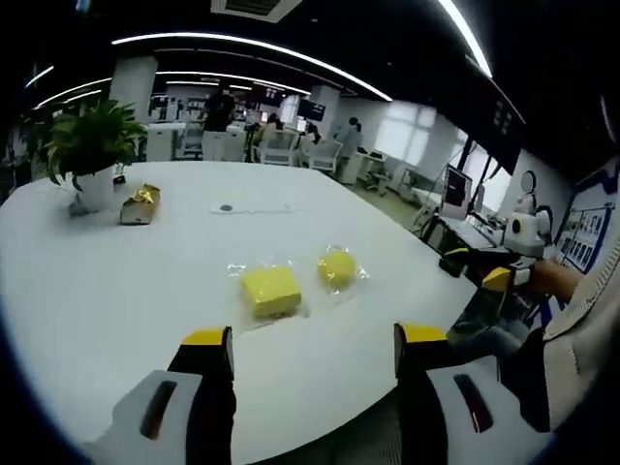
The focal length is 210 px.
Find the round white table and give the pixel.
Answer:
(116, 281)

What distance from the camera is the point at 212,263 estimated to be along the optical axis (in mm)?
375

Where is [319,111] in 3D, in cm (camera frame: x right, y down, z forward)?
(9.8, -231.7, 344.3)

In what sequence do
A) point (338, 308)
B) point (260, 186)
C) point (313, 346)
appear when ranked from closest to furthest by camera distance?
point (313, 346) < point (338, 308) < point (260, 186)

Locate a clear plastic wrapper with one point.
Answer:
(269, 291)

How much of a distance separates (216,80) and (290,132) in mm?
4001

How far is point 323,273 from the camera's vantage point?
0.429m

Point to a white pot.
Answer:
(95, 191)

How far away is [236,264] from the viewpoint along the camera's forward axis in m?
0.395

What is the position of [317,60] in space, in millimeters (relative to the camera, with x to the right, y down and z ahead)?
(69, -3705, 3255)

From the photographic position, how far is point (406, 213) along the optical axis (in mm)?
3827

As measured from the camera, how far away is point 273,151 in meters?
2.743

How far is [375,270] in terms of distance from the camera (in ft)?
1.677

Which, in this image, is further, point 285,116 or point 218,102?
point 285,116

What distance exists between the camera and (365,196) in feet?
13.201

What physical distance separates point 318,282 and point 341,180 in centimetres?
395.5

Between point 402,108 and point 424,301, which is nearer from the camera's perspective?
point 424,301

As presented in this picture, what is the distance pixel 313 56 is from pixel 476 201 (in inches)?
163.37

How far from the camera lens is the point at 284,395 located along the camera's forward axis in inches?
7.99

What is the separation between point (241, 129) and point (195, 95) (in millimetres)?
3137
